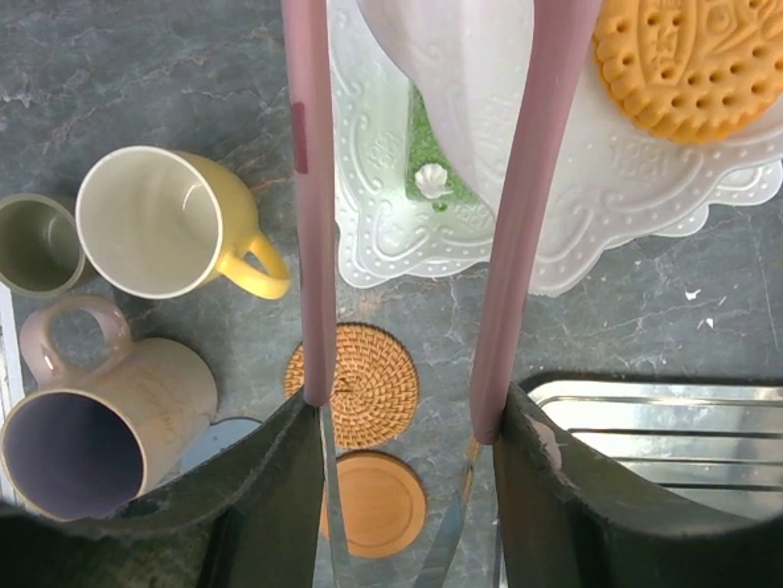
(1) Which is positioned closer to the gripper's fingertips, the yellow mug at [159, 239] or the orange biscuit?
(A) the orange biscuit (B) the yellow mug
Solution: A
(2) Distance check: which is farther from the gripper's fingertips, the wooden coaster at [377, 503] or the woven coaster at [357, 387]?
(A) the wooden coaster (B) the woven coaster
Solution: A
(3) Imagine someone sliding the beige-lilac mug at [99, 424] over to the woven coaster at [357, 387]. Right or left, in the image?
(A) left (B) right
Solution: B
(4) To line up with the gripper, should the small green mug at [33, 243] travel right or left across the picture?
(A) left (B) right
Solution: B
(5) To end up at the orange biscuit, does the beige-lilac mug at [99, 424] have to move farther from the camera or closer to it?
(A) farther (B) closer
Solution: B
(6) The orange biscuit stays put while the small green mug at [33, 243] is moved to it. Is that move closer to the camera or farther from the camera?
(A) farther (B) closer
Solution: B
